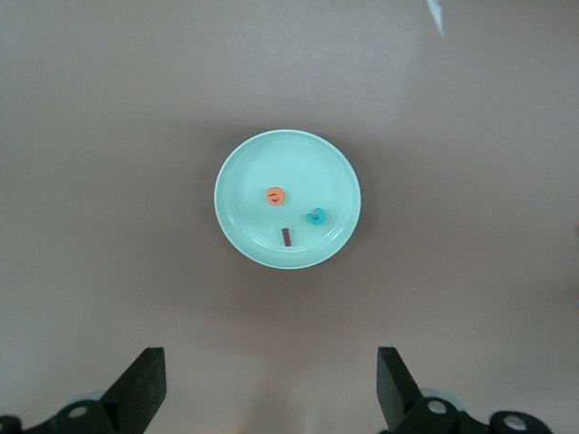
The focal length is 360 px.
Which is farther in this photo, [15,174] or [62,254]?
[62,254]

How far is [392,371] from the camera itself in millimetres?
127

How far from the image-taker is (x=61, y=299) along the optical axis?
1.942 feet

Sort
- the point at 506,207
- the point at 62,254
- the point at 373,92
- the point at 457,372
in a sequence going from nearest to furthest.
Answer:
the point at 373,92, the point at 506,207, the point at 62,254, the point at 457,372

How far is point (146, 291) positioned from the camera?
0.577m

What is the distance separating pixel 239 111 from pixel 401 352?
458mm

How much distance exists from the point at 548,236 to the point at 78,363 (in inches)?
31.27

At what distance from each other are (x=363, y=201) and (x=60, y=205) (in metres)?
0.444

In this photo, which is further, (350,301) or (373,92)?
(350,301)

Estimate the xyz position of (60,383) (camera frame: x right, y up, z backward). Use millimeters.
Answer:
(-417, -304, -655)

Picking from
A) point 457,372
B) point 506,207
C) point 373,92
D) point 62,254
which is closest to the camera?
point 373,92

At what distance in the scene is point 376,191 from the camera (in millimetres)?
500

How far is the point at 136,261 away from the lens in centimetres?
55.9

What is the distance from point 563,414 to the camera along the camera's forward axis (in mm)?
616

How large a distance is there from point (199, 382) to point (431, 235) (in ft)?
1.538

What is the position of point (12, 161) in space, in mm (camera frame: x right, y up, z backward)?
(-395, 79, -515)

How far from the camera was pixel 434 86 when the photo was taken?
44.9 centimetres

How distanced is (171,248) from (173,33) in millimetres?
296

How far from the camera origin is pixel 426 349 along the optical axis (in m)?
0.586

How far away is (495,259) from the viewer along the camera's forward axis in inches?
20.64

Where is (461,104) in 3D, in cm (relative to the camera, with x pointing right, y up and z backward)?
(22.0, 14.4, -45.4)

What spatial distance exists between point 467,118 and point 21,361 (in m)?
0.825

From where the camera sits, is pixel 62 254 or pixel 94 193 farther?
pixel 62 254
